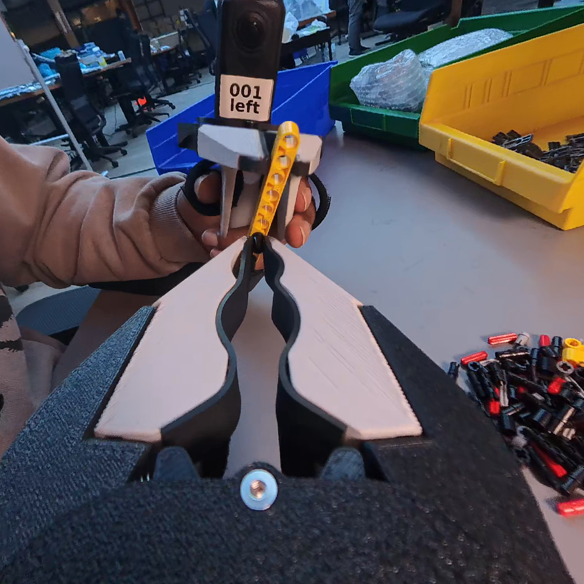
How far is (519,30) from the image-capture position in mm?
530

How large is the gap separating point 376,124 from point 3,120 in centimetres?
372.6

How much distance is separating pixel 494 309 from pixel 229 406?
0.767 feet

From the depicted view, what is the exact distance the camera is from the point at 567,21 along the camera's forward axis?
1.421ft

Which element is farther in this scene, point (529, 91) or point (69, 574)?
point (529, 91)

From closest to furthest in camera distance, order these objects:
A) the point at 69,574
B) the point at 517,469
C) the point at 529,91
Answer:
the point at 69,574 < the point at 517,469 < the point at 529,91

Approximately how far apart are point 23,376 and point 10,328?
0.040m

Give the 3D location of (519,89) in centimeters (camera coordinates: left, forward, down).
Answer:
(-26.1, 40.2, -23.7)

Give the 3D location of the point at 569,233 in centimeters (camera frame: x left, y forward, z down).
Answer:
(-22.3, 29.2, -4.9)

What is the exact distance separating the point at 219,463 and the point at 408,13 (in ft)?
12.962

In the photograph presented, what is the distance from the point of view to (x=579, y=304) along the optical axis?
240 mm

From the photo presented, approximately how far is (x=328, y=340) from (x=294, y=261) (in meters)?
0.038

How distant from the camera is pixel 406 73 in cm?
41.4

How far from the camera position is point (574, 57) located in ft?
1.298

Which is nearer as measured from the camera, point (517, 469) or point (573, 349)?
point (517, 469)

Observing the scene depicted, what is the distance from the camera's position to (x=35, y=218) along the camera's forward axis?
31.3 cm

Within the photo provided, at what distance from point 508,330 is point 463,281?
0.052 m

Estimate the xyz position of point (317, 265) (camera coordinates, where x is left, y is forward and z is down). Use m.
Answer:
(-0.023, 0.324, -0.027)

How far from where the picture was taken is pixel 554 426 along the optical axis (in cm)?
17.7

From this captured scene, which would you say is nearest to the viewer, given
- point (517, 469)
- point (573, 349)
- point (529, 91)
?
point (517, 469)

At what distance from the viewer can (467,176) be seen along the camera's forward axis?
0.383 meters

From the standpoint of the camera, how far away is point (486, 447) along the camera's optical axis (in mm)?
67
